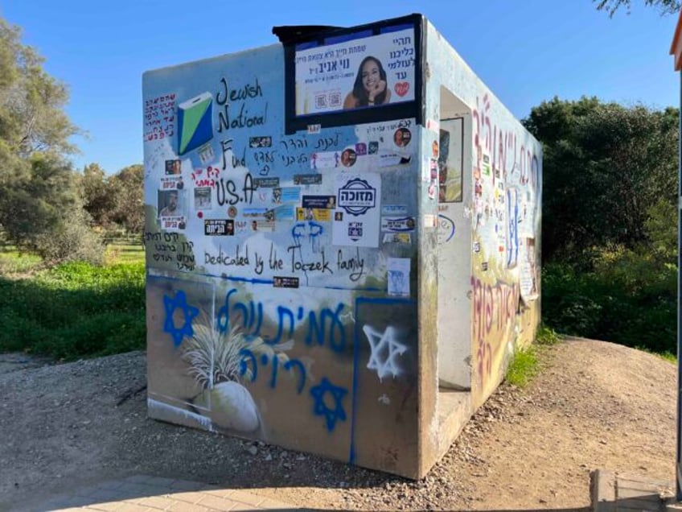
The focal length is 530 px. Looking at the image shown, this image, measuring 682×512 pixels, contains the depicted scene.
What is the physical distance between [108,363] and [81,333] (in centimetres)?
224

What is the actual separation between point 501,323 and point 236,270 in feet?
10.3

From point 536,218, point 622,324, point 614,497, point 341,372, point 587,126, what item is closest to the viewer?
point 614,497

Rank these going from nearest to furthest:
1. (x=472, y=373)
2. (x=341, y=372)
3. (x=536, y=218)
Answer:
(x=341, y=372), (x=472, y=373), (x=536, y=218)

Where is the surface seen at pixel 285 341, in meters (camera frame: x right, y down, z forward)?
(-0.40, 0.63, 3.92)

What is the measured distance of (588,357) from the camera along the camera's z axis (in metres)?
6.93

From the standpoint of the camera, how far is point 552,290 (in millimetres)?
10656

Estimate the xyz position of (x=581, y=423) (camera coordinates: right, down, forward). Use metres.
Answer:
(2.22, 1.54, 4.94)

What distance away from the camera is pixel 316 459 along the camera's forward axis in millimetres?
3836

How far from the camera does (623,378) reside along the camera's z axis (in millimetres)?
6227

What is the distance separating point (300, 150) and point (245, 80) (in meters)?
0.75

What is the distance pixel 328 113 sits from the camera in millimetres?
3693

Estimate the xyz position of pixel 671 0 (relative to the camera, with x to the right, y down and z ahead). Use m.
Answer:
(4.28, -3.30, 6.92)

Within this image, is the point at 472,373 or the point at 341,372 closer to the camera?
the point at 341,372

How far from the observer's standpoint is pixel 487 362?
5.23m

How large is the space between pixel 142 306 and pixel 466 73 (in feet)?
29.1

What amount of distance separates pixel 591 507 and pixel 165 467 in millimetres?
2959

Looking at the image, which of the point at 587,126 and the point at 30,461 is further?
the point at 587,126

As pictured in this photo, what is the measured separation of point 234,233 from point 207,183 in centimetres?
49

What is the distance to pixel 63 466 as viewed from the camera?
4098 millimetres

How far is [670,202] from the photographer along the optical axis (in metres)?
10.9

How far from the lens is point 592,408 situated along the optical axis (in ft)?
17.3

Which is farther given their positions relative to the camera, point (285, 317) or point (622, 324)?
point (622, 324)
